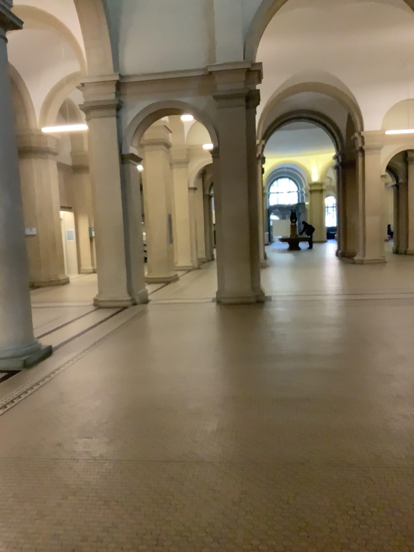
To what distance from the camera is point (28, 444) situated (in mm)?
3406

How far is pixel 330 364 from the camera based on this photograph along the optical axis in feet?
16.2

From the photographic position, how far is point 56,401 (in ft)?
13.9

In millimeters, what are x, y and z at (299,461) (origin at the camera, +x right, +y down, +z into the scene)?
(611, 1250, 3014)

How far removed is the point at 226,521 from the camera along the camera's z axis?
8.04 ft

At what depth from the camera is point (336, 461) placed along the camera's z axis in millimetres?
3000

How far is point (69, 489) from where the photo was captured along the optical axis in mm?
2795

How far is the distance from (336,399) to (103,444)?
2019mm

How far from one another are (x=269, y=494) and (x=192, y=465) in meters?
0.57

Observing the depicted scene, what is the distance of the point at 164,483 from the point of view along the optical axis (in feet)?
9.28

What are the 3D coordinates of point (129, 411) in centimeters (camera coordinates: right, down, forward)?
(-65, 120, 392)

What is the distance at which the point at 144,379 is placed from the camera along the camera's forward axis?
15.5 ft

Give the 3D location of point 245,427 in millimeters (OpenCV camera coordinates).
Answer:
(306, 1211, 3561)

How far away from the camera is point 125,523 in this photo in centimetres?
246
